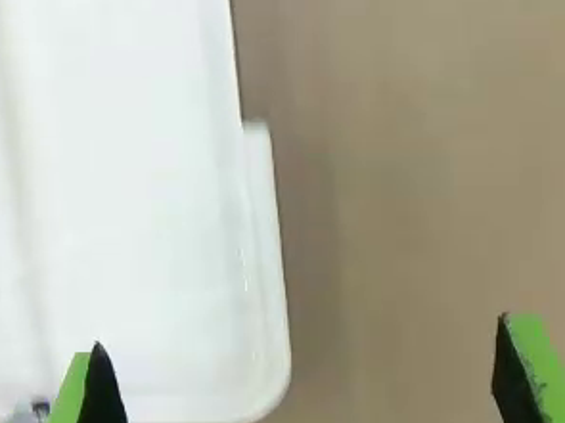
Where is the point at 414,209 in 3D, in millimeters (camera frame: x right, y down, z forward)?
(80, 0, 416)

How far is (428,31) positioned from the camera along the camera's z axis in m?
0.391

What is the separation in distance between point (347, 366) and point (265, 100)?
0.582ft

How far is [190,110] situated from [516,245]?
21.8 centimetres

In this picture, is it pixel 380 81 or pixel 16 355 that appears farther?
pixel 16 355

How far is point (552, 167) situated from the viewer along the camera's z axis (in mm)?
409

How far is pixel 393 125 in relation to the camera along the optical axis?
15.92 inches

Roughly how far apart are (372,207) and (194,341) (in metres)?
0.137

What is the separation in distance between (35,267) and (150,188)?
95mm

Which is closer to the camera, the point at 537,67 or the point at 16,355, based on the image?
the point at 537,67

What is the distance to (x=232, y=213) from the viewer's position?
1.332ft

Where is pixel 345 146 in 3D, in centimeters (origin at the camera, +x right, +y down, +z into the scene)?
(3.7, -3.8, 40.8)

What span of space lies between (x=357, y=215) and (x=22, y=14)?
237 mm

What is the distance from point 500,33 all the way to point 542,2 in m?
0.033

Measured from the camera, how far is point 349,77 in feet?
1.306

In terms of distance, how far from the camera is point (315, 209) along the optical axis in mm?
417

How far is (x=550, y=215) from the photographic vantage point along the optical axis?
1.366 feet

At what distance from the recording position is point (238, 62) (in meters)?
0.396

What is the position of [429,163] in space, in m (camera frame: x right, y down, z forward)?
(0.089, -0.028, 0.410)

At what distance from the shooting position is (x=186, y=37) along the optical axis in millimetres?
384
